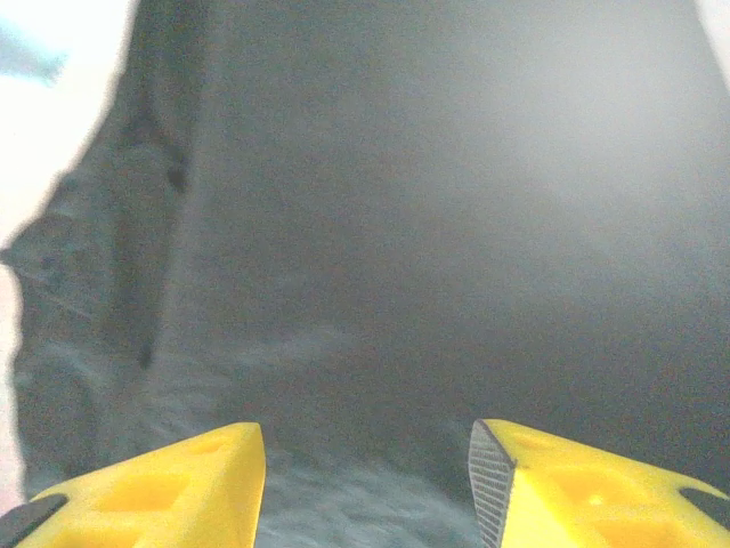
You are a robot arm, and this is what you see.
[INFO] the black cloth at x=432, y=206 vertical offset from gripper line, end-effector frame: up by 0.5 centimetres
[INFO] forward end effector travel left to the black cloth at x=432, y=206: 14.7 centimetres
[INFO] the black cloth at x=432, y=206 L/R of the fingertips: right
